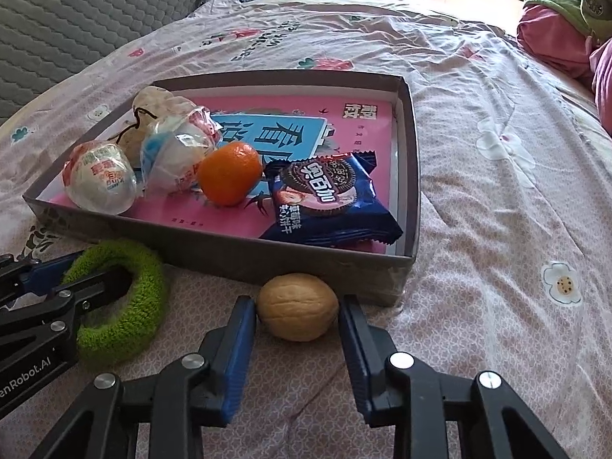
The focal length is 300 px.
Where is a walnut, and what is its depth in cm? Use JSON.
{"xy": [297, 300], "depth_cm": 11.1}
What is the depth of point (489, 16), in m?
1.74
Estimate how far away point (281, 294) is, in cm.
11.3
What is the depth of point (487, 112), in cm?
26.2
